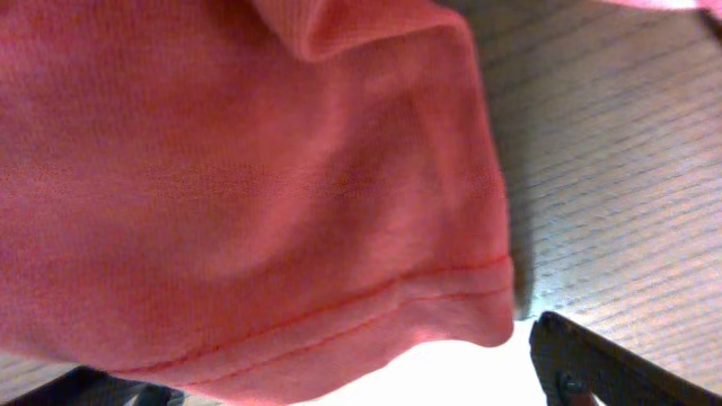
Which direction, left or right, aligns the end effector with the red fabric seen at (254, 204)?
Left

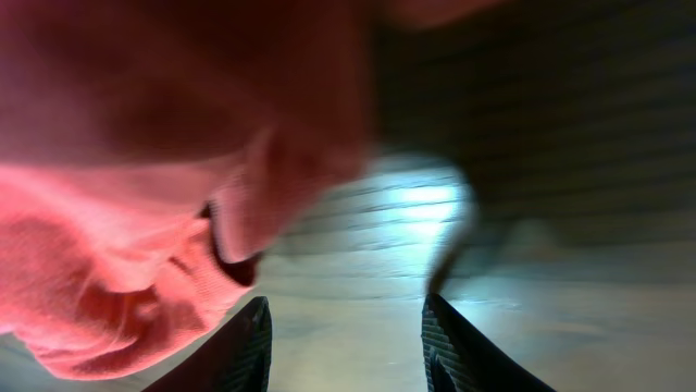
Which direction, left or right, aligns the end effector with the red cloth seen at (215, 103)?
Left

